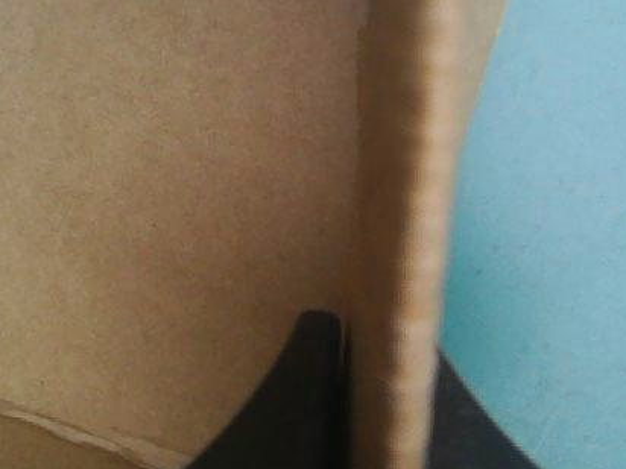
1. How far does the camera sit from the spot at (66, 383)? (in m) Tell me briefly.
0.215 metres or so.
2. Compute the depth of the spot at (622, 442) in camera coordinates. (in m) Tell me briefly.
It's 0.246 metres away.
3. Give me the depth of the spot at (570, 245). (in m) Tell me briefly.
Depth: 0.247 metres.
4. Is the distance from the camera to the spot at (477, 179) smaller than the distance from the camera to the spot at (142, 395)? (yes/no)
No
5. Camera-to-spot at (38, 105) range? (in m) Tell me briefly.
Around 0.193 metres.
